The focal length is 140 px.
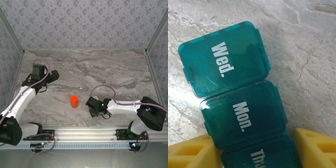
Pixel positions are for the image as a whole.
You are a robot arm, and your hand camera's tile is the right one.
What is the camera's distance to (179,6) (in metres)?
0.085

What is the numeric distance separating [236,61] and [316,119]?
2.61 inches

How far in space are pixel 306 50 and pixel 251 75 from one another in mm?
41

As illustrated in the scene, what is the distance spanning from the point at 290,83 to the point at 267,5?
50 mm

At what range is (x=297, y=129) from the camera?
8.5 centimetres

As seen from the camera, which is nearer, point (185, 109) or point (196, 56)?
point (196, 56)

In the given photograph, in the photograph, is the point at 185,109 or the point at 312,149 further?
the point at 185,109

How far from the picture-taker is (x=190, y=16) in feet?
0.281

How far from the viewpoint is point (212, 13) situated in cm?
8.5

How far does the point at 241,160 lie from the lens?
0.244 ft

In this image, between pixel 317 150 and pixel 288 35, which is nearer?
pixel 317 150

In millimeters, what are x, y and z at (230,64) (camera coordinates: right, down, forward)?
(-11, -10, 71)

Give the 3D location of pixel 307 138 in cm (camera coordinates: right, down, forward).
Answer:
(3.0, 3.0, 7.3)

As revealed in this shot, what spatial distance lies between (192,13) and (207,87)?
1.92 inches

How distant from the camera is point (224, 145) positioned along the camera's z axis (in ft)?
0.241

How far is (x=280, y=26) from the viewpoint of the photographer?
8.4 centimetres

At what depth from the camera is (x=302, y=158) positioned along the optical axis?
0.074 m

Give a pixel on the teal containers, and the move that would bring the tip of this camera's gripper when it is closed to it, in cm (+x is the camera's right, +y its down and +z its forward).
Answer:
[242, 117], offset (-1.0, -1.8, -2.2)
